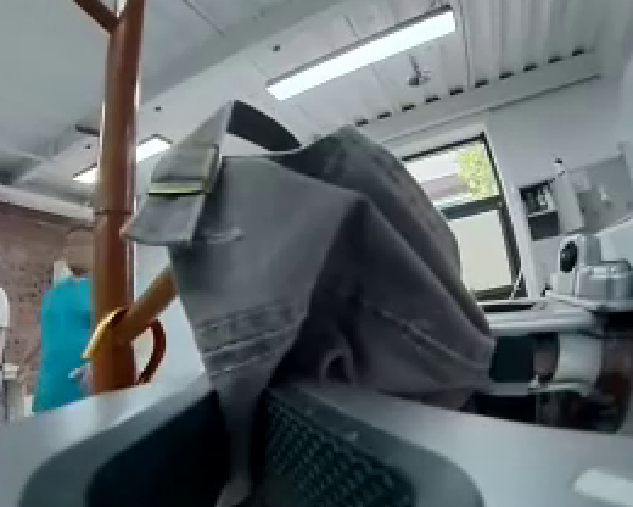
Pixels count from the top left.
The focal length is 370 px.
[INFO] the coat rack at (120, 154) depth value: 0.243 m
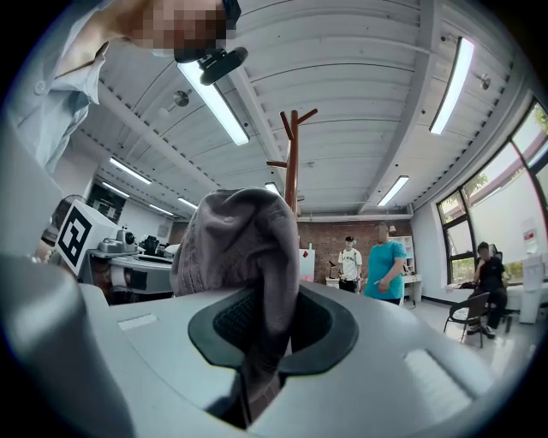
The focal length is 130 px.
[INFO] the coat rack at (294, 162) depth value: 0.340 m
